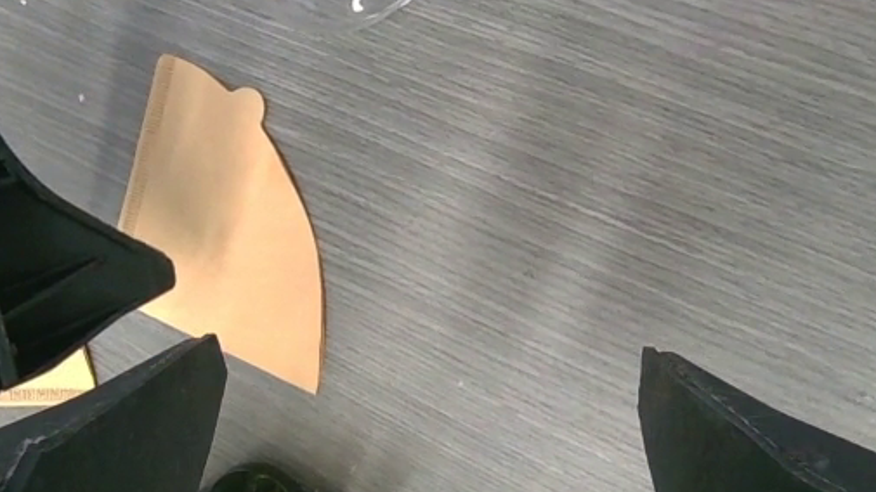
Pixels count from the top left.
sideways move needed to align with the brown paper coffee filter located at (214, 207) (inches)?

left by 3.8 inches

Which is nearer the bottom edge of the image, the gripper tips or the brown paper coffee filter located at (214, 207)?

the gripper tips

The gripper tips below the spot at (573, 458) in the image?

no

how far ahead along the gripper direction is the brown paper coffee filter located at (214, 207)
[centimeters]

roughly 14.8 centimeters

